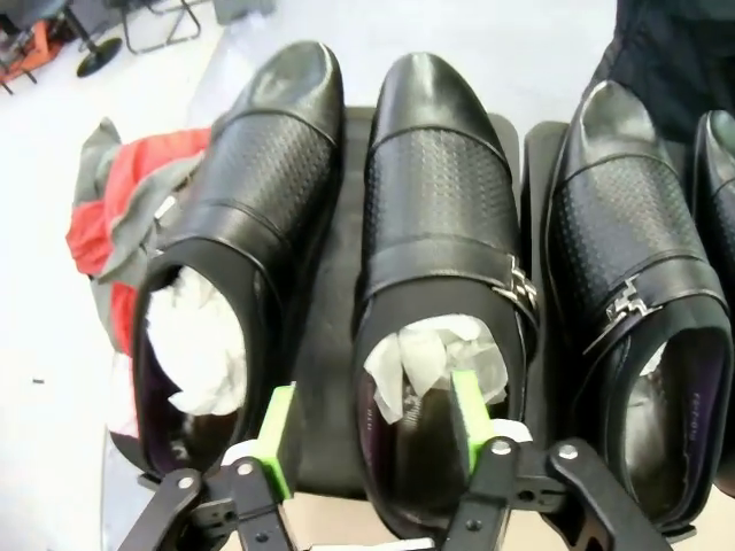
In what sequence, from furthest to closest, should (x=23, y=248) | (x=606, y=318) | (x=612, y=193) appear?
(x=23, y=248), (x=612, y=193), (x=606, y=318)

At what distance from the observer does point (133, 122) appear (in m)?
1.730

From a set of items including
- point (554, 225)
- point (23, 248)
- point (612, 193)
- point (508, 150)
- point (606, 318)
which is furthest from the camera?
point (23, 248)

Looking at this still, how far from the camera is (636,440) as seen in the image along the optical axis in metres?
0.190

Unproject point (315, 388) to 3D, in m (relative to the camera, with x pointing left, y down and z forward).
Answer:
(0.034, 0.066, 0.253)

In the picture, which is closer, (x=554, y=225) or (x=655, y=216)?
(x=655, y=216)

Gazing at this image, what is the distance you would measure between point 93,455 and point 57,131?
183.1 centimetres

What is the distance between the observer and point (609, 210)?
194 millimetres

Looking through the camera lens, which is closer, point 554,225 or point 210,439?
point 210,439

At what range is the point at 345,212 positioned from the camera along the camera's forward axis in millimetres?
265

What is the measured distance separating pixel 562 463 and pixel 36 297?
82.09 inches

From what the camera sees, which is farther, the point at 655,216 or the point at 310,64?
the point at 310,64

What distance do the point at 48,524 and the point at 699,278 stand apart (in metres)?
1.993

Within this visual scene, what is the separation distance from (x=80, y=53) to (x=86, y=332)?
2191mm

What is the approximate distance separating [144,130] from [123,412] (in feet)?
4.821

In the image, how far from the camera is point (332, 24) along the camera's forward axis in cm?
177.6

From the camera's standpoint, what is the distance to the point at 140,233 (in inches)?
21.06

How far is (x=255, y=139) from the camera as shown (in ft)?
0.706

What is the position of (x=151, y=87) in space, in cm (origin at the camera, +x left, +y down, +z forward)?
(114.8, -102.2, 180.4)

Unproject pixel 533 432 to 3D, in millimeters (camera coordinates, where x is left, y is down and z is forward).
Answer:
(-101, 92, 232)

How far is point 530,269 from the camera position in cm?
24.4

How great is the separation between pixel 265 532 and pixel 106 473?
155.8 cm

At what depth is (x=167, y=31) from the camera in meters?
1.957
